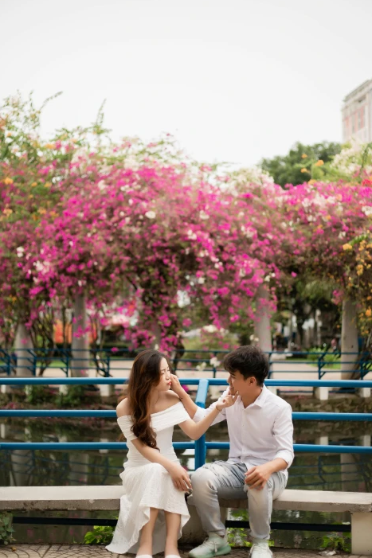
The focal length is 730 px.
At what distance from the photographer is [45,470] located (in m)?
11.6

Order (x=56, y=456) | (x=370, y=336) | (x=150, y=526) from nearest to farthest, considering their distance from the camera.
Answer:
1. (x=150, y=526)
2. (x=56, y=456)
3. (x=370, y=336)

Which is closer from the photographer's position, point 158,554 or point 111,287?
point 158,554

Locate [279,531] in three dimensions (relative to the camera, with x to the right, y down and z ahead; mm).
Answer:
(972, 2610, 7543)

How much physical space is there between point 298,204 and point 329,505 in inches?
391

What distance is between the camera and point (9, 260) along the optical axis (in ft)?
47.0

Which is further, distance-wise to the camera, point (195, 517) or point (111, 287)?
point (111, 287)

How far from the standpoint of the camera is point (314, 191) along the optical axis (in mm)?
13678

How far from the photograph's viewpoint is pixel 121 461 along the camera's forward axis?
484 inches

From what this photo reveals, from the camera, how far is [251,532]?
3.95 m

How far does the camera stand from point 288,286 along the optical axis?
1508cm

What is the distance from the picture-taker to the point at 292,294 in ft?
88.2

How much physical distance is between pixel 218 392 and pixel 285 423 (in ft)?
35.5

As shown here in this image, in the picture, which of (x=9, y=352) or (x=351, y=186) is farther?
(x=9, y=352)

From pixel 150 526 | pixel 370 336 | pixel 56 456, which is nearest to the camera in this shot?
pixel 150 526

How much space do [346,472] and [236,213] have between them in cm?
498

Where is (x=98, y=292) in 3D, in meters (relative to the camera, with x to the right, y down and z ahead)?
(-1.74, 0.27, 14.48)

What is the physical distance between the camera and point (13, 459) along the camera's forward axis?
1257cm

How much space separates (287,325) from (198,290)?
24.1m

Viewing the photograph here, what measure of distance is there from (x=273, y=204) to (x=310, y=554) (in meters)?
10.1

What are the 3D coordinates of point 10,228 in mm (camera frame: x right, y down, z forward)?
(-3416, -979, 14187)

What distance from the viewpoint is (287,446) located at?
4025 millimetres

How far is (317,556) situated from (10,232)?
11.1 meters
